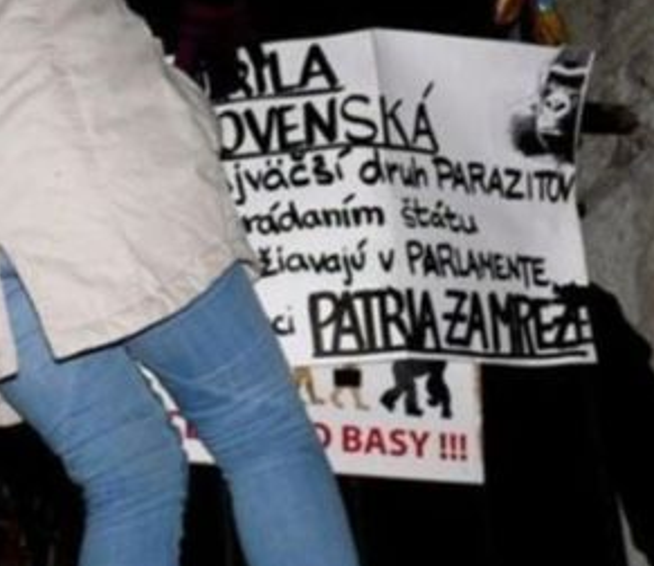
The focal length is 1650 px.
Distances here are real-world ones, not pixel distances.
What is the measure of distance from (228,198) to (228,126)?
39.2 inches

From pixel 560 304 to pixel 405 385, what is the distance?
1.28 ft

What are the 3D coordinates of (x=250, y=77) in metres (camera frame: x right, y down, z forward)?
(-0.17, -0.46, 3.67)

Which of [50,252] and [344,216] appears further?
[344,216]

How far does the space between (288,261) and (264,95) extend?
38cm

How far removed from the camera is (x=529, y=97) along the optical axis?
3746 millimetres

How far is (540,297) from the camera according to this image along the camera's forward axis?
12.0ft

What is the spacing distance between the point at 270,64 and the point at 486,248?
0.63 m

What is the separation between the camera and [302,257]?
355 centimetres

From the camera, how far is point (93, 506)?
2599 mm

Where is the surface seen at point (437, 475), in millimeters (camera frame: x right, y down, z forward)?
(236, 412, 3583)

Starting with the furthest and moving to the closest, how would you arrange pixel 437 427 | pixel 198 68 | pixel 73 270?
pixel 437 427 > pixel 198 68 > pixel 73 270

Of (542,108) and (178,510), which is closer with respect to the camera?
(178,510)

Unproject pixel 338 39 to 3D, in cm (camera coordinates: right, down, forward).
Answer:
(3, -54, 365)

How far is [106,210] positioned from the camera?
2.52 m

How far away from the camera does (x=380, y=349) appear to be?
345cm

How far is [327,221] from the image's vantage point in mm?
3561

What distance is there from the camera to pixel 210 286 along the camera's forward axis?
2625mm

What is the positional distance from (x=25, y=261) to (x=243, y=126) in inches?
47.7

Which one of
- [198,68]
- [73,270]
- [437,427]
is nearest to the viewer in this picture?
[73,270]

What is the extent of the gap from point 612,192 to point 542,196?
0.93 feet

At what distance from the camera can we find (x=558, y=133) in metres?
3.72

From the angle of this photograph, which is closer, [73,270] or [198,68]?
[73,270]
